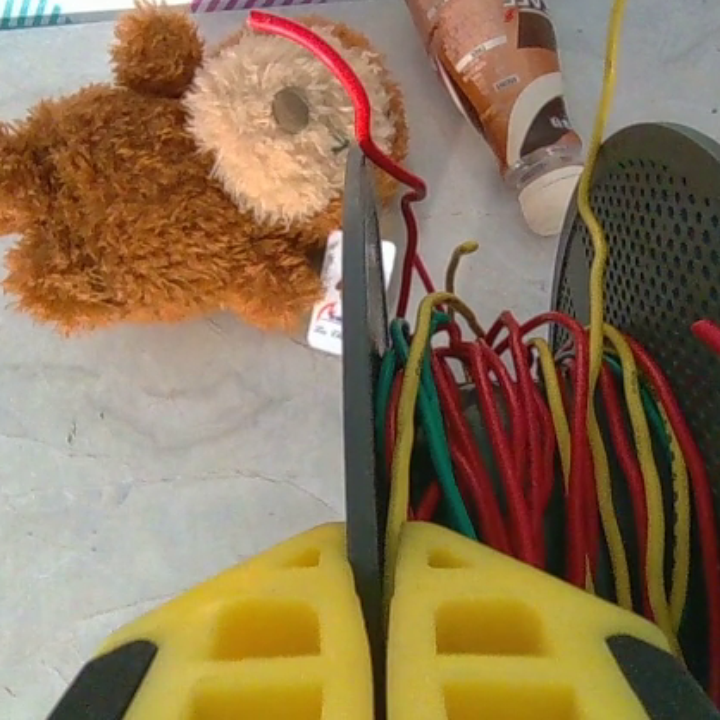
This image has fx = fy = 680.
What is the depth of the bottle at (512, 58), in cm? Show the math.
True size ≈ 5.2 cm
Edges: (447, 88), (556, 39)
Size in the image = √((556 − 447)² + (88 − 39)²) = 120 px
Depth = focal length × true size ÷ size in the image = 680 × 5.2 ÷ 120 = 29.5 cm
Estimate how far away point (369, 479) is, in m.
0.08
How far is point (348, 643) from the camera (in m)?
0.06
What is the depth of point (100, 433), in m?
0.32
